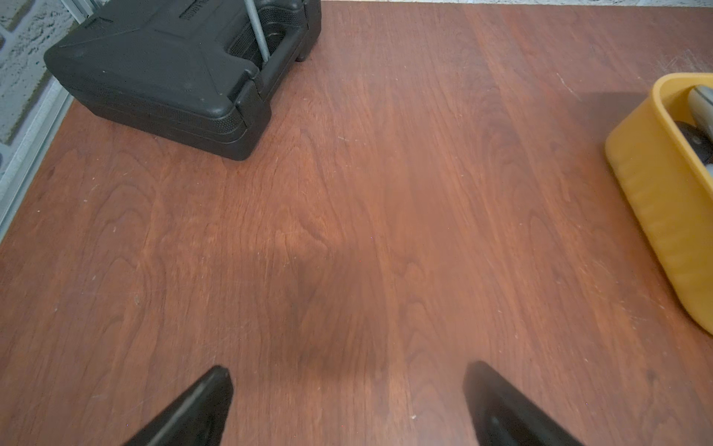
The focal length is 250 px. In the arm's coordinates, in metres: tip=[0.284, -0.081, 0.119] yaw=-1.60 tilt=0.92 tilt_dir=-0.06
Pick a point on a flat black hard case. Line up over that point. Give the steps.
Flat black hard case: at (162, 73)
Going straight down, the gripper lands at: (345, 363)
Gap right in the image ~ -0.166 m
Gap up in the image ~ 0.215 m
Image right, in the arm's axes = (cos(yaw), sin(yaw)) = (cos(-1.60), sin(-1.60)) = (-0.029, -1.000)
Image up, in the arm's axes = (-sin(yaw), cos(yaw)) = (1.000, -0.029)
Move = gap right * image right + gap up * image up = -0.166 * (-0.029, -1.000) + 0.215 * (1.000, -0.029) = (0.220, 0.160) m
New position = tip + move = (0.284, -0.081) + (0.220, 0.160) = (0.504, 0.079) m
Length of the move = sqrt(0.220**2 + 0.160**2) = 0.272 m
Lined up before the move (within 0.02 m)? 0.272 >= 0.02, so no
